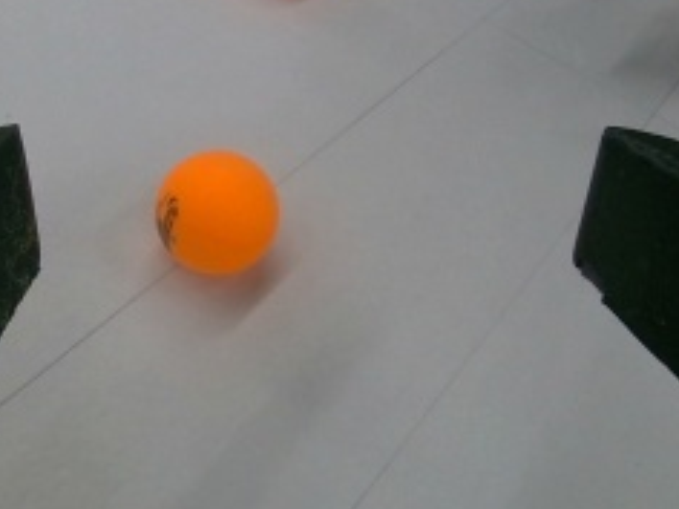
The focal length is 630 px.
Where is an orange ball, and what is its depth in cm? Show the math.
Pixel: (220, 208)
Opposite edges: (174, 257), (261, 169)
Size in the image = sqrt((261 - 174)^2 + (257 - 169)^2) = 124 px
Physical size: about 3.8 cm
Distance from the camera = focal length * physical size / size in the image = 630 * 3.8 / 124 = 19.3 cm
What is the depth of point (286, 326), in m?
0.203
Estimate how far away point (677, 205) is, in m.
0.077
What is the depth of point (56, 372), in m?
0.186
